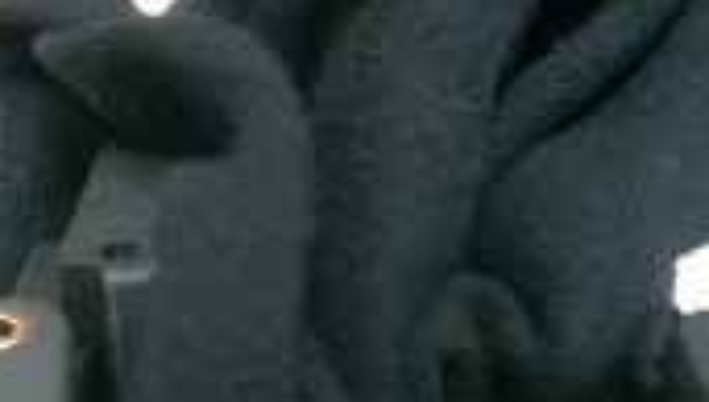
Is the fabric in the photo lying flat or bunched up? bunched up
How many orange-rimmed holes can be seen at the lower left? There is one orange-rimmed hole.
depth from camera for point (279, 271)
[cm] 7.5
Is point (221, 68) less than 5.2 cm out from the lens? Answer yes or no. no
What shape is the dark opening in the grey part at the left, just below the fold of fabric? round or oval
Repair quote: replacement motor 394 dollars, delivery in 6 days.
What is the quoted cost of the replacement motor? The replacement motor is quoted at 394 dollars.
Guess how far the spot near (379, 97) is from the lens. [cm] 8.8
